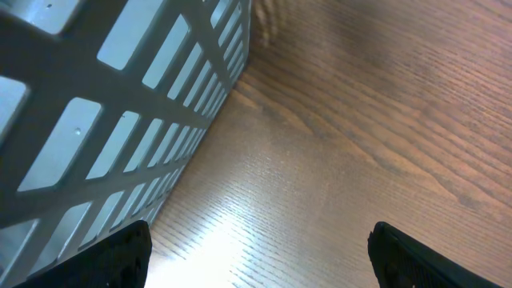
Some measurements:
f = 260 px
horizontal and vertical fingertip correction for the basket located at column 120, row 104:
left by 2 inches and up by 2 inches
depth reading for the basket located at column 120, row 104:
4 inches
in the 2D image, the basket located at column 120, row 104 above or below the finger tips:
above
